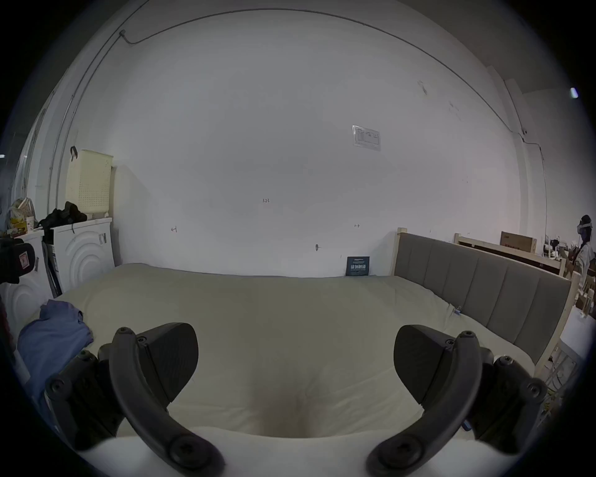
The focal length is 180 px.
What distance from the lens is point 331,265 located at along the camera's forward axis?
1173mm

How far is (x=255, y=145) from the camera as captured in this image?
997 millimetres

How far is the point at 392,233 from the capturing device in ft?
3.892

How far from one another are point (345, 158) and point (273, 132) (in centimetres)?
49.9

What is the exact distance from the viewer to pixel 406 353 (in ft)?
0.216

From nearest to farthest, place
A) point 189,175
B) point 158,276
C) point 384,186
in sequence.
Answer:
point 158,276 → point 189,175 → point 384,186

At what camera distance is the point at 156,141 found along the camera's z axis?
0.897 m

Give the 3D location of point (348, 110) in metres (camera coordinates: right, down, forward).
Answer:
(0.364, -0.922, 1.012)

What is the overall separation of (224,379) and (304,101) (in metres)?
1.461

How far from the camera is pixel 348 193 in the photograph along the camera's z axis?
1109 mm

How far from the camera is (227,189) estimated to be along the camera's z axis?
1023 millimetres

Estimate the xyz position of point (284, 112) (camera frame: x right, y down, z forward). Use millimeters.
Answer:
(-89, -835, 977)

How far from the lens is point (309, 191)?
42.55 inches

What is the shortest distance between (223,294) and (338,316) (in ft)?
1.764

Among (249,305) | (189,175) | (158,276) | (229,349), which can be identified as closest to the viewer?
(229,349)

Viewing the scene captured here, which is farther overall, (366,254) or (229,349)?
(366,254)

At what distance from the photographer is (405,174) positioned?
1.131m

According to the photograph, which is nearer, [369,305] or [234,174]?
[369,305]

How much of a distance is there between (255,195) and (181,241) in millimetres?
599

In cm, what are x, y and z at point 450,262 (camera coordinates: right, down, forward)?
(74.4, 11.5, 64.7)

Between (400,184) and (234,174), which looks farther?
(400,184)

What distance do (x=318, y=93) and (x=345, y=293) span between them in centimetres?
132.0

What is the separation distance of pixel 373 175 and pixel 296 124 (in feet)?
2.059
